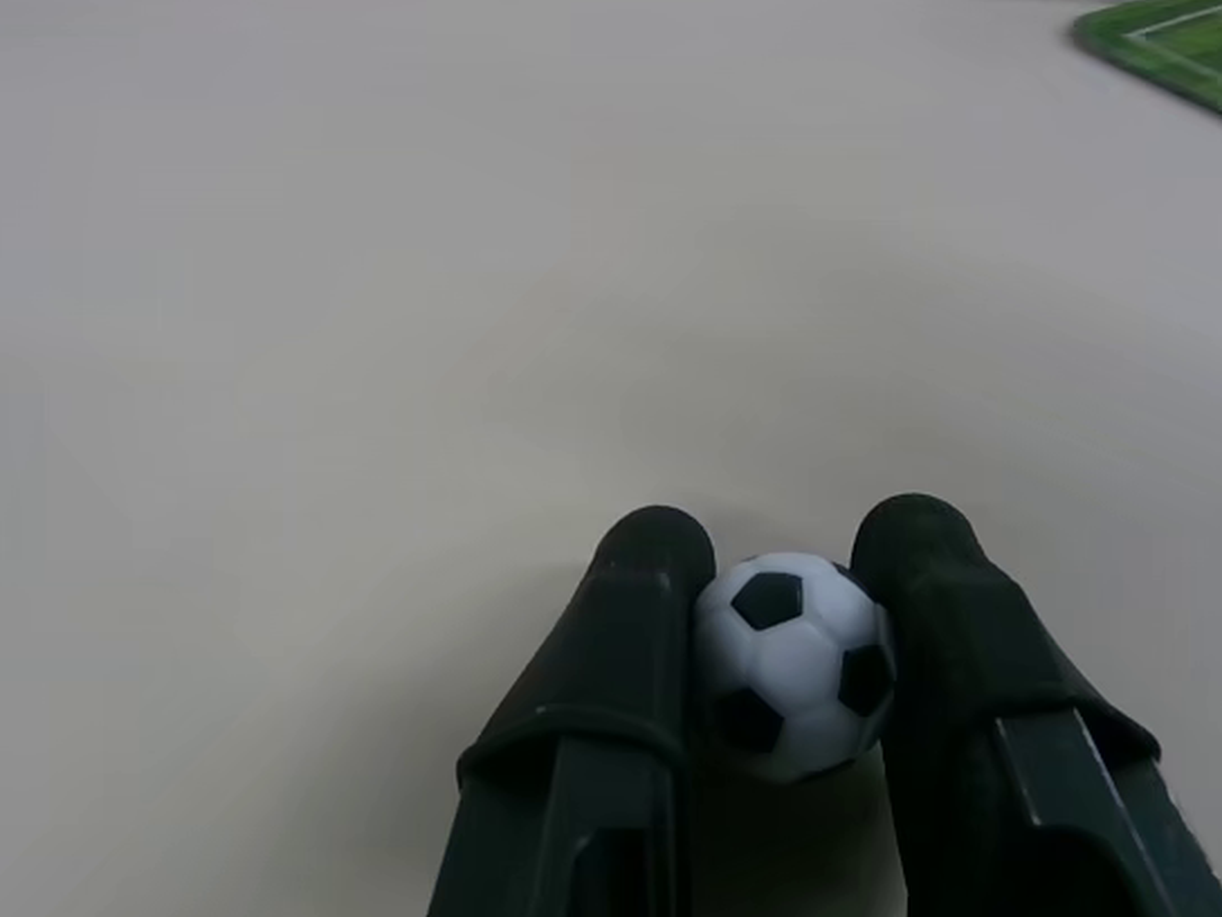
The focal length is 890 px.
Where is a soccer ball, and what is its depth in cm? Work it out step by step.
Position in the image: (794, 664)
Endpoints: (786, 554), (805, 778)
Apparent size = √((805 - 786)² + (778 - 554)²) = 225 px
Real size ≈ 2.0 cm
Depth = focal length · real size / apparent size = 890 · 2.0 / 225 = 7.9 cm
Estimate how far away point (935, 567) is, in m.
0.079
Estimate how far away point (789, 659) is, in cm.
7.6
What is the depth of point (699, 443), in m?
0.119
